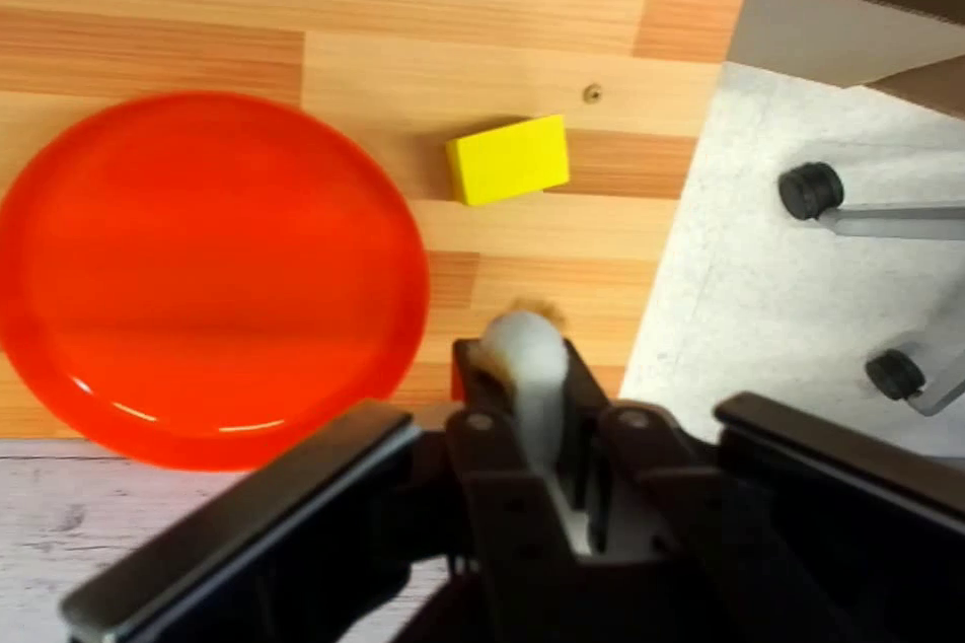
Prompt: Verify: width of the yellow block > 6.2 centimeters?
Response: nope

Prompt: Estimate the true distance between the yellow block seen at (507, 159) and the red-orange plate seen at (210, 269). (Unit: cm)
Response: 13.6 centimeters

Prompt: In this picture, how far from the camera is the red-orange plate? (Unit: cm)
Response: 32.4 centimeters

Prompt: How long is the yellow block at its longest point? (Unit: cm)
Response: 4.3 centimeters

